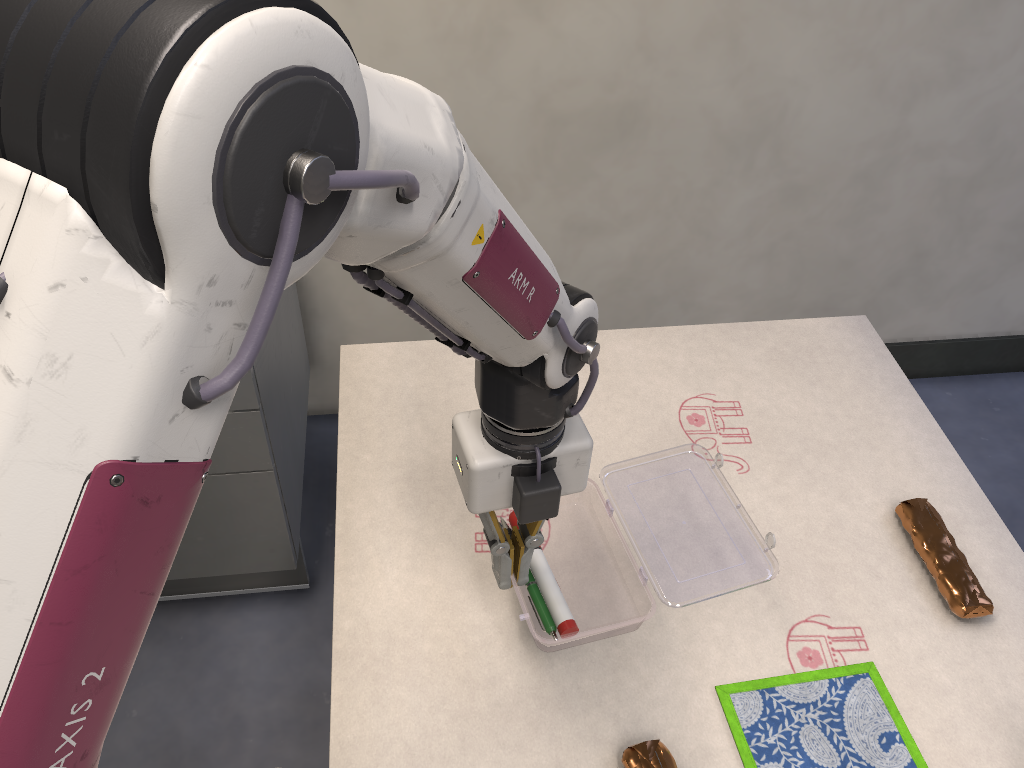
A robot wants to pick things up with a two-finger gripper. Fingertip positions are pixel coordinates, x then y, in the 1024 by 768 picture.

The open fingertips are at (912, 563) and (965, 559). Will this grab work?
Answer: Yes

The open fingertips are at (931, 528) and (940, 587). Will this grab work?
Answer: No

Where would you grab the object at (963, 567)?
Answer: [[902, 568], [974, 553]]

